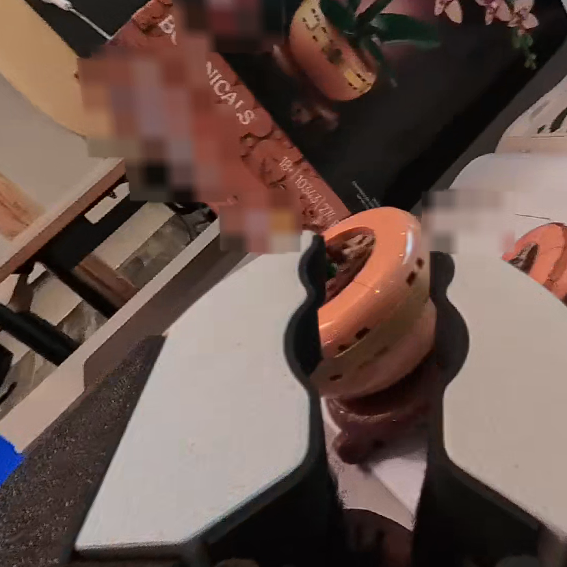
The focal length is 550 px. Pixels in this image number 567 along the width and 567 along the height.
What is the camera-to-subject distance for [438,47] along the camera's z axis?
0.351 m

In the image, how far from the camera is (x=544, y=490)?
0.208 feet

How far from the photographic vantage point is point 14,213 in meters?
2.626

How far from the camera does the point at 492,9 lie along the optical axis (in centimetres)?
35.9

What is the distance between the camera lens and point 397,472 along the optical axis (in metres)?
0.214

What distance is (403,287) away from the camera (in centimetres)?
18.0

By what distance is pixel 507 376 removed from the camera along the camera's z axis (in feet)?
0.261
